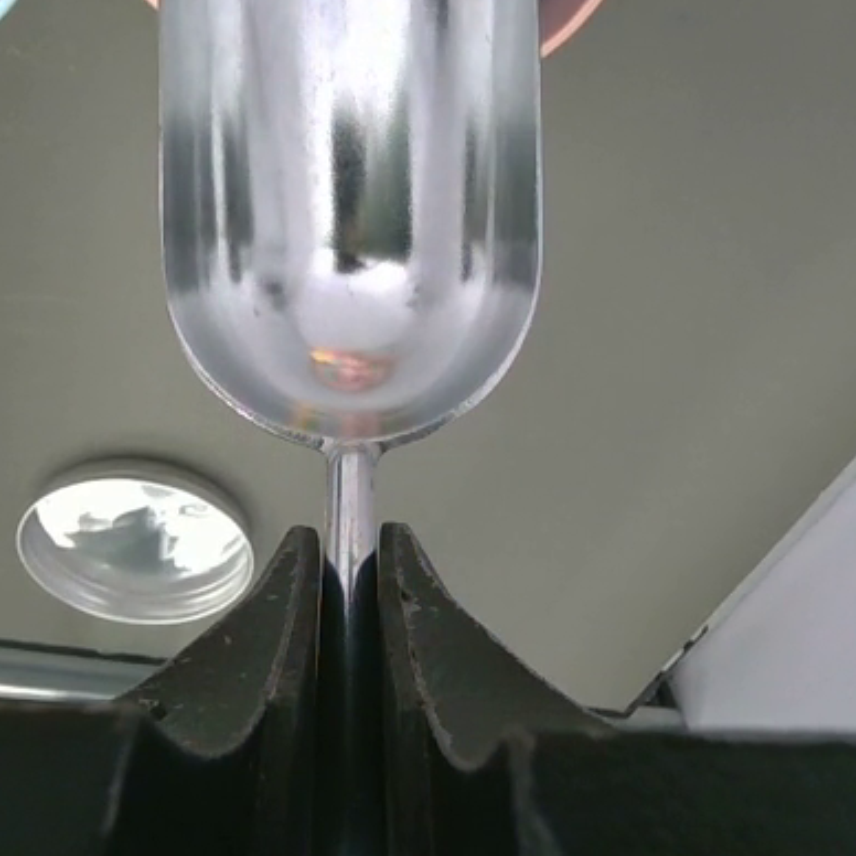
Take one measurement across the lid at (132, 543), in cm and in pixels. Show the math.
Physical span ≈ 8.9 cm
Opposite edges: (16, 543), (250, 543)
Span in pixels = 250 - 16 = 234 px
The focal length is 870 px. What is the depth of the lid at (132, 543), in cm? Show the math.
Distance = focal length * physical span / span in pixels = 870 * 8.9 / 234 = 33.1 cm
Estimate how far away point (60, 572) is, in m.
0.344
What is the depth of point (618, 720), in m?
0.478
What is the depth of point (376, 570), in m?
0.121
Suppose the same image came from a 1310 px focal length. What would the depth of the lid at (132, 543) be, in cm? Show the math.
Distance = focal length * physical span / span in pixels = 1310 * 8.9 / 234 = 49.8 cm
